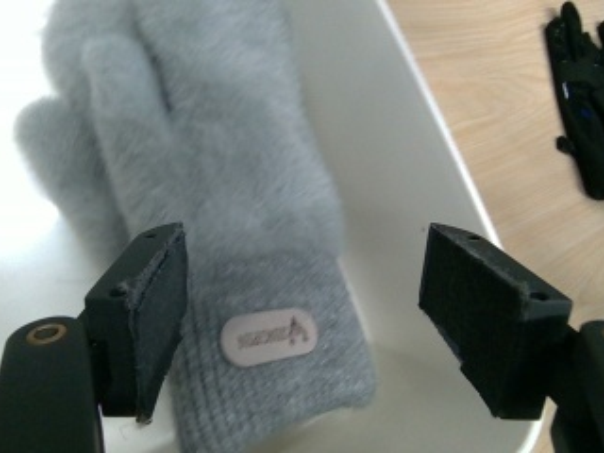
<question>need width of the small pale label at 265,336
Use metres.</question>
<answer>0.015 metres</answer>
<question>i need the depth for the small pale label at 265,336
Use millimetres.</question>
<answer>136 millimetres</answer>
